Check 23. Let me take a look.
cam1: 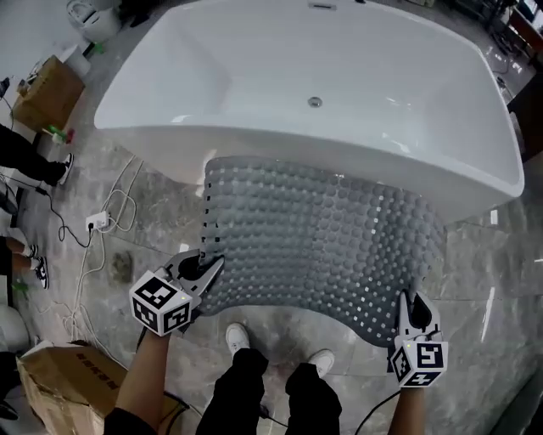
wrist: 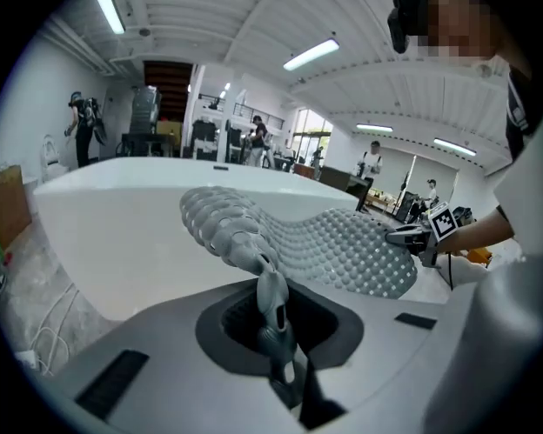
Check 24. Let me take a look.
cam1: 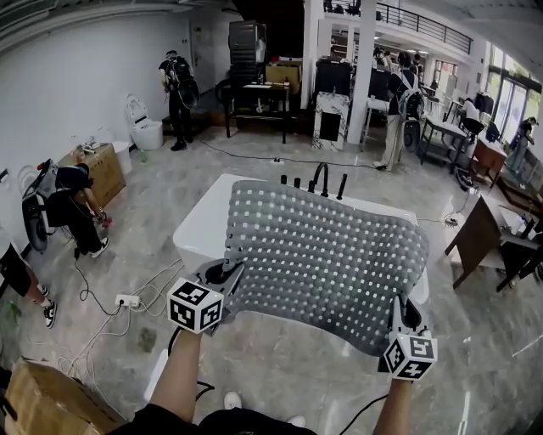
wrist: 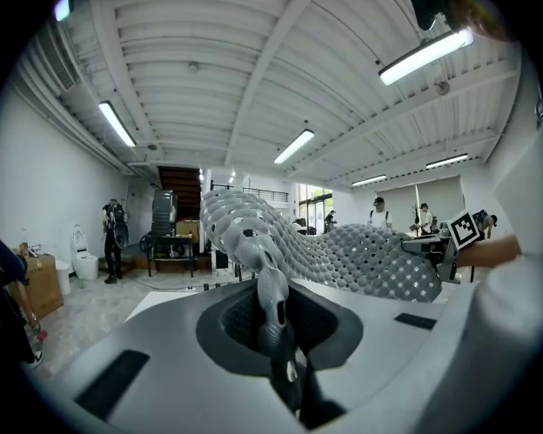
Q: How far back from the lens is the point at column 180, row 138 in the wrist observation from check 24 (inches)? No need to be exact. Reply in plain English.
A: Around 83 inches.
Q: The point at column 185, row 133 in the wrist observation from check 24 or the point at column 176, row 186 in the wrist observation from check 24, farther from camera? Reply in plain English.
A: Probably the point at column 176, row 186 in the wrist observation from check 24.
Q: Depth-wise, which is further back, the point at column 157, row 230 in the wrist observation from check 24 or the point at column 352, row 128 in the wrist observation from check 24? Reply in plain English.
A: That would be the point at column 157, row 230 in the wrist observation from check 24.
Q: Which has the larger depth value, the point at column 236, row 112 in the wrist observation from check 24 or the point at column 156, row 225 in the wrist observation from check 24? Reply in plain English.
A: Probably the point at column 156, row 225 in the wrist observation from check 24.
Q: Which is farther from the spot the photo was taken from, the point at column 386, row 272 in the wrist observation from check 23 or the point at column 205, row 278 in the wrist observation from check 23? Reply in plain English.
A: Farther: the point at column 205, row 278 in the wrist observation from check 23
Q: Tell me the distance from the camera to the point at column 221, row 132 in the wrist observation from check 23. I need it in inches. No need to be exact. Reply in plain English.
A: Its depth is about 97 inches.
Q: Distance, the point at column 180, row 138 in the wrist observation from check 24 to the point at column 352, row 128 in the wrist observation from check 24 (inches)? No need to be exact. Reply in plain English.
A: 130 inches
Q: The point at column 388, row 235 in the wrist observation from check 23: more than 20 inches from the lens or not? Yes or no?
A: no
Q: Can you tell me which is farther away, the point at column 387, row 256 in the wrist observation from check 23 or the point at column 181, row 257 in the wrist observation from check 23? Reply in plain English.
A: The point at column 181, row 257 in the wrist observation from check 23 is more distant.
